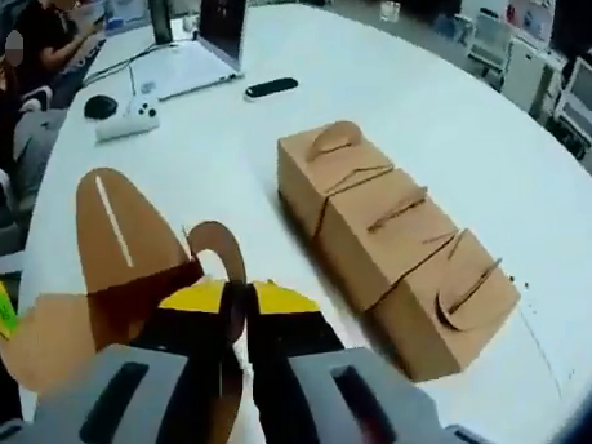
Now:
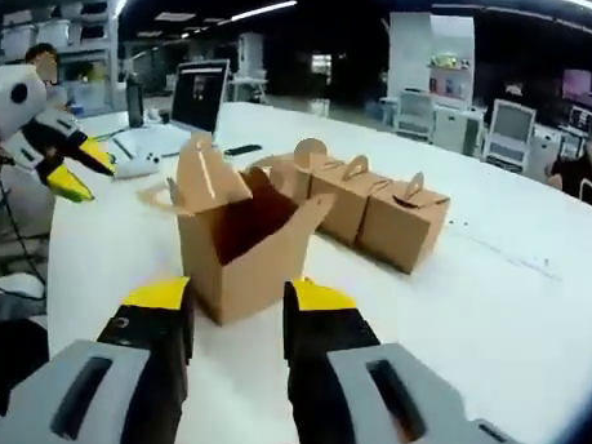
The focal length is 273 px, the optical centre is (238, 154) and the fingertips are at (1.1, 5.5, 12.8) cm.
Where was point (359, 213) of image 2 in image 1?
[380, 291]
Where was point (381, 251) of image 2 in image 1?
[396, 344]
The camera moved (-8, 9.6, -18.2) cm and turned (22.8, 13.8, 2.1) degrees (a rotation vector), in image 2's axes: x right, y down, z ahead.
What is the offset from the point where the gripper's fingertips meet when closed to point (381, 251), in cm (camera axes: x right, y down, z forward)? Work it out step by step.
Match in image 1: (396, 344)
Lens distortion: too large to triangulate
Depth by eye ≈ 30.8 cm
Right of the camera ≈ 18.9 cm
Down from the camera ≈ 12.8 cm
Offset = (right, down, depth) - fingertips = (18.9, 12.8, 30.8) - (1.1, 5.5, 12.8) = (17.8, 7.3, 18.0) cm
Between the fingers? no
